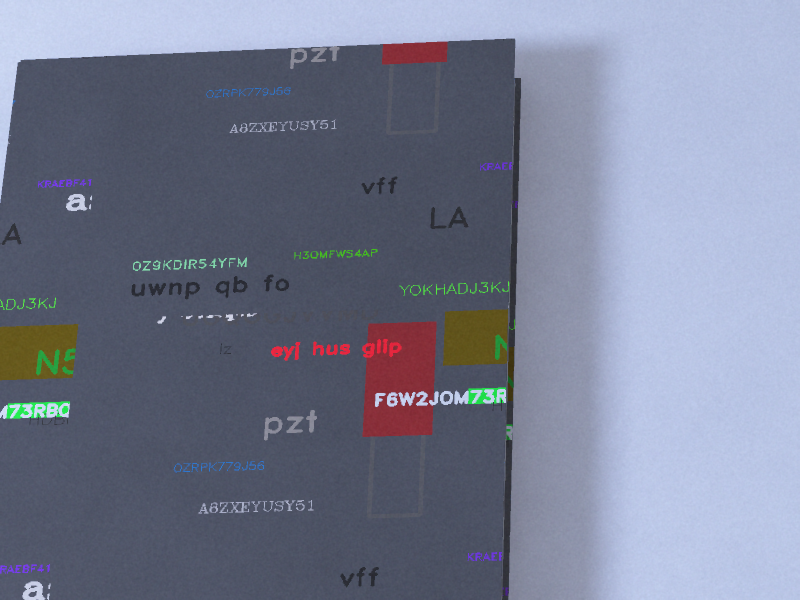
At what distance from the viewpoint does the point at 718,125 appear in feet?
3.20

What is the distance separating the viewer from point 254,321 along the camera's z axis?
93.4 cm

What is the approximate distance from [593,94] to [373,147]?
6.7cm

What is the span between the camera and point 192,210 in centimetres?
95.7

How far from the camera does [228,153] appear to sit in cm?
96.7

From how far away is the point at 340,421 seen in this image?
0.91 metres

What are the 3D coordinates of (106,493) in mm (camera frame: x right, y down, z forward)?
(-74, 49, 910)

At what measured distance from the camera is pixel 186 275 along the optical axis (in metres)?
0.94

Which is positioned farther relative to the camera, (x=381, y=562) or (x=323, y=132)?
(x=323, y=132)

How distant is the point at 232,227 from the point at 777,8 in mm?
167

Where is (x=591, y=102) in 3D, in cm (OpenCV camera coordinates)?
(5.3, -5.4, 98.6)

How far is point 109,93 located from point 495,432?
15.7 cm

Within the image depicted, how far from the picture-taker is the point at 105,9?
102.5cm

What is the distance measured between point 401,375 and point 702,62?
0.14 metres

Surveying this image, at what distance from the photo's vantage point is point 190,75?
98.4 centimetres

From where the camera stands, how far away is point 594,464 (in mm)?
919

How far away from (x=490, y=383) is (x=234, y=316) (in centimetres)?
7.2

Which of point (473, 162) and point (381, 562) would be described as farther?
point (473, 162)

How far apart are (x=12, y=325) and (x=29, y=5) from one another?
0.412 ft

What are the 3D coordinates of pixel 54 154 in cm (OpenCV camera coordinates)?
(-9.4, -3.9, 97.4)
